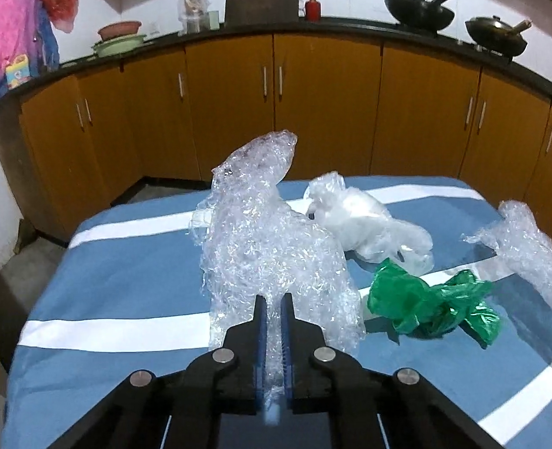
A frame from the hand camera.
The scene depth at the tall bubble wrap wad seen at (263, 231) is 15.1 centimetres.
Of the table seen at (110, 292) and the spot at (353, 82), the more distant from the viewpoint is the spot at (353, 82).
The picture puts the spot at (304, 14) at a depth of 107.3 centimetres.
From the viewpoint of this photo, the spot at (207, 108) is 102.2 centimetres away.
